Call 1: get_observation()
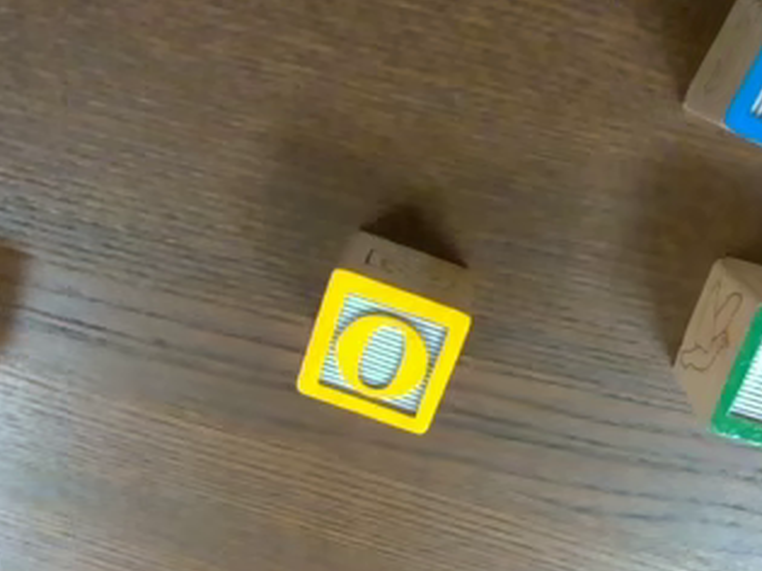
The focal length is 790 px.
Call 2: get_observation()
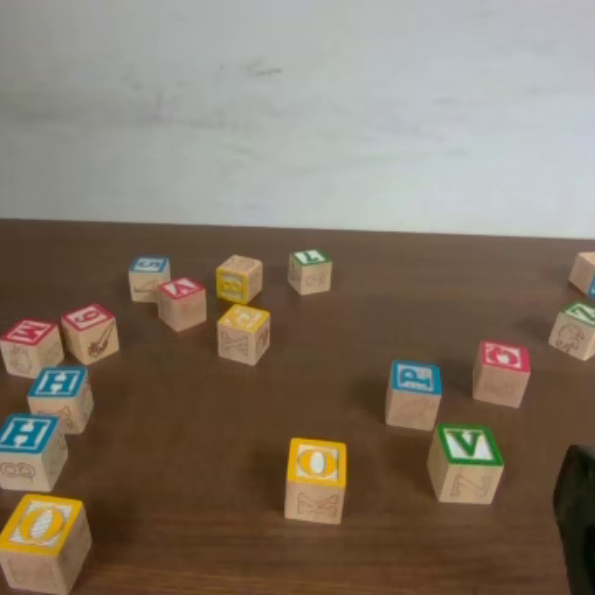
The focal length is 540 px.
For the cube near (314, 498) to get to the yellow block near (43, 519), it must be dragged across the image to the left.
